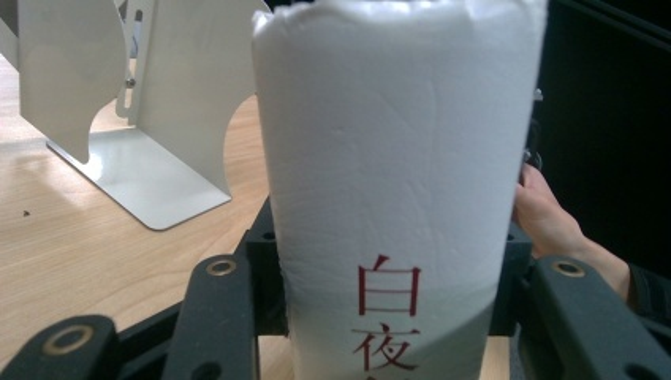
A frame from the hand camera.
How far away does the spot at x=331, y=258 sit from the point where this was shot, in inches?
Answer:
about 2.5 in
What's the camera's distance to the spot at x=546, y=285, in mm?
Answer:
about 64 mm
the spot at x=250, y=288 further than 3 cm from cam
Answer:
yes
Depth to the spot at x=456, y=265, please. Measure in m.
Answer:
about 0.063 m
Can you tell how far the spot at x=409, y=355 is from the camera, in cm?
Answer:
about 7.2 cm
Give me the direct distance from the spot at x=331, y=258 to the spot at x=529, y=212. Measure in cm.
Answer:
about 26.6 cm
